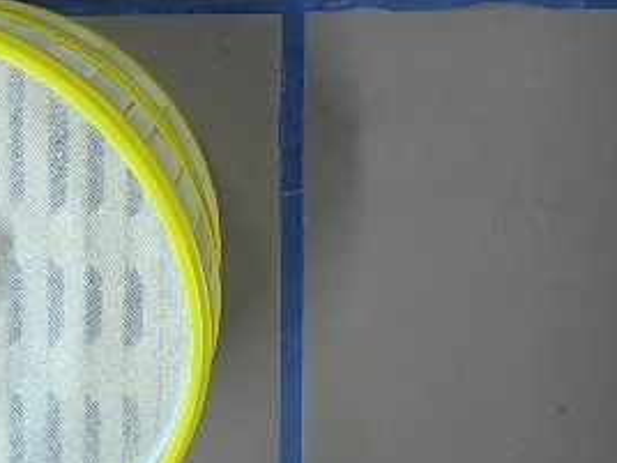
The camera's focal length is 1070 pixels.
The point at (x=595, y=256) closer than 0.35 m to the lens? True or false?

False

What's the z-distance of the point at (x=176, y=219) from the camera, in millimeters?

Approximately 347 mm

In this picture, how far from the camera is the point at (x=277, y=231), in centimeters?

Approximately 48 cm

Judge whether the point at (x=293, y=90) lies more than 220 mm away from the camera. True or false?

True

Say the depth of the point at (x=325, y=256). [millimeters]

Approximately 481 mm

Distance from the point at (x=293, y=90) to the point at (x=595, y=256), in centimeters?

Approximately 15 cm

